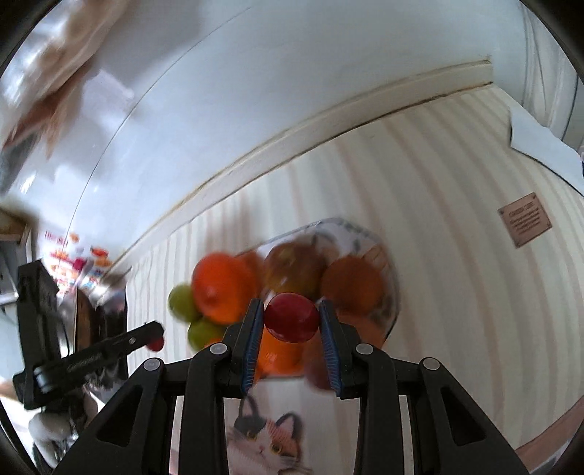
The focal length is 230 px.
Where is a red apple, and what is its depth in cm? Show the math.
Pixel: (291, 317)
Endpoints: (267, 305), (316, 330)
Apparent size = sqrt((316 - 267)^2 + (330 - 305)^2) = 55 px
Real size ≈ 2.8 cm
Depth = focal length * real size / apparent size = 230 * 2.8 / 55 = 11.7 cm
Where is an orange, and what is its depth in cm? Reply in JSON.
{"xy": [223, 286], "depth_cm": 22.5}
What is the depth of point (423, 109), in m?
0.25
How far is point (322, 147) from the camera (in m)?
0.32
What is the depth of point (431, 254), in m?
0.20
